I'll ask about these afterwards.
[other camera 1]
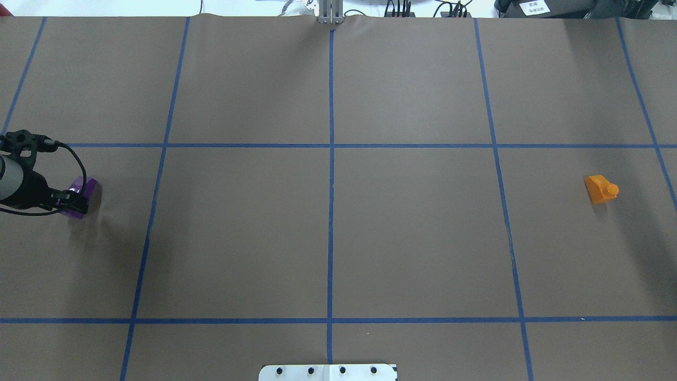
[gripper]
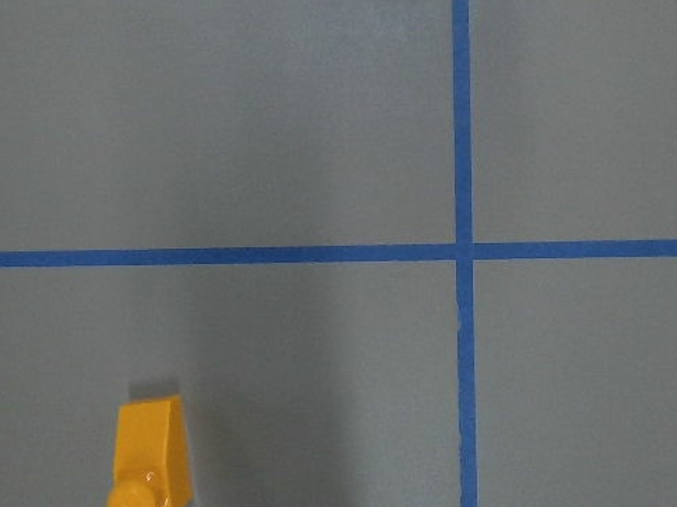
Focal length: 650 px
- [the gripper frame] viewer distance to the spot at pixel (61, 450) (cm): 40.3
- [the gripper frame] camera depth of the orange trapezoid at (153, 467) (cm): 36.1
